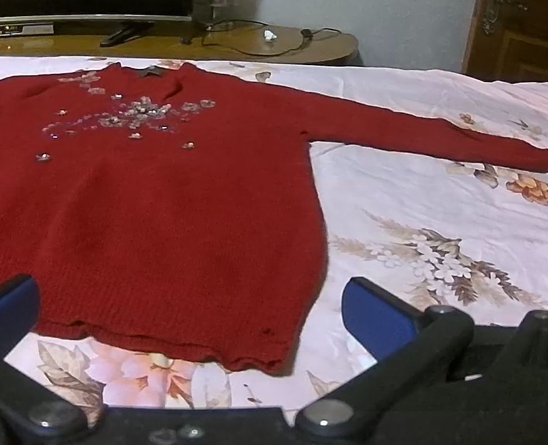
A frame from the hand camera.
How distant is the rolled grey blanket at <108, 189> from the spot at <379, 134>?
No rolled grey blanket in view, so I can't say.
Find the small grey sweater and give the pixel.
I don't see any small grey sweater in this image.
